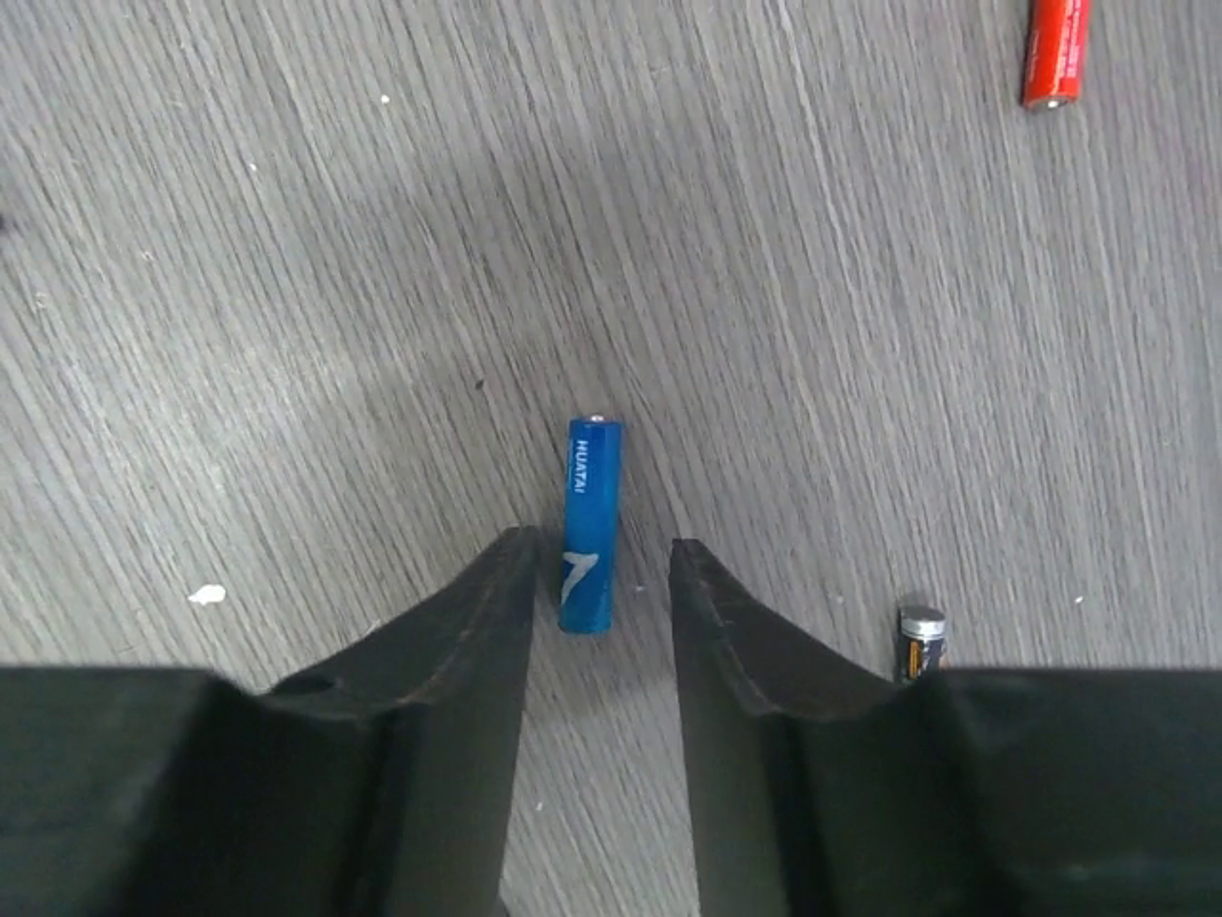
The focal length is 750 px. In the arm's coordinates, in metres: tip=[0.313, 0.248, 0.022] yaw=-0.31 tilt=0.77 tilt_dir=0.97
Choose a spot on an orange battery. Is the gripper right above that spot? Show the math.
Orange battery: at (1051, 86)
Going straight down, the gripper lands at: (600, 548)
Gap right in the picture ≈ 0.096 m
Gap up in the picture ≈ 0.095 m
Picture right, in the arm's axes = (cos(yaw), sin(yaw)) = (cos(-0.31), sin(-0.31)) = (0.952, -0.305)
Picture up, in the arm's axes = (-sin(yaw), cos(yaw)) = (0.305, 0.952)
Move = gap right × picture right + gap up × picture up = 0.096 × (0.952, -0.305) + 0.095 × (0.305, 0.952) = (0.120, 0.061) m
Goal = tip + move = (0.313, 0.248) + (0.120, 0.061) = (0.433, 0.309) m
Length of the move = √(0.120² + 0.061²) = 0.135 m
Lined up (within 0.02 m)? 0.135 ≥ 0.02, so no
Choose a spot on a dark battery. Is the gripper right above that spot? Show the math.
Dark battery: at (923, 625)
Going straight down, the gripper lands at: (600, 548)
Gap right in the picture ≈ 0.075 m
Gap up in the picture ≈ -0.022 m
Picture right, in the arm's axes = (cos(yaw), sin(yaw)) = (cos(-0.31), sin(-0.31)) = (0.952, -0.305)
Picture up, in the arm's axes = (-sin(yaw), cos(yaw)) = (0.305, 0.952)
Move = gap right × picture right + gap up × picture up = 0.075 × (0.952, -0.305) + (-0.022) × (0.305, 0.952) = (0.065, -0.044) m
Goal = tip + move = (0.313, 0.248) + (0.065, -0.044) = (0.378, 0.204) m
Length of the move = √(0.065² + (-0.044)²) = 0.078 m
Lined up (within 0.02 m)? 0.078 ≥ 0.02, so no
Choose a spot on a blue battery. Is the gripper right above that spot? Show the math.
Blue battery: at (592, 488)
Going straight down, the gripper lands at: (600, 548)
Gap right in the picture ≈ -0.002 m
Gap up in the picture ≈ 0.013 m
Picture right, in the arm's axes = (cos(yaw), sin(yaw)) = (cos(-0.31), sin(-0.31)) = (0.952, -0.305)
Picture up, in the arm's axes = (-sin(yaw), cos(yaw)) = (0.305, 0.952)
Move = gap right × picture right + gap up × picture up = -0.002 × (0.952, -0.305) + 0.013 × (0.305, 0.952) = (0.002, 0.013) m
Goal = tip + move = (0.313, 0.248) + (0.002, 0.013) = (0.315, 0.261) m
Length of the move = √(0.002² + 0.013²) = 0.013 m
Lined up (within 0.02 m)? 0.013 < 0.02, so yes
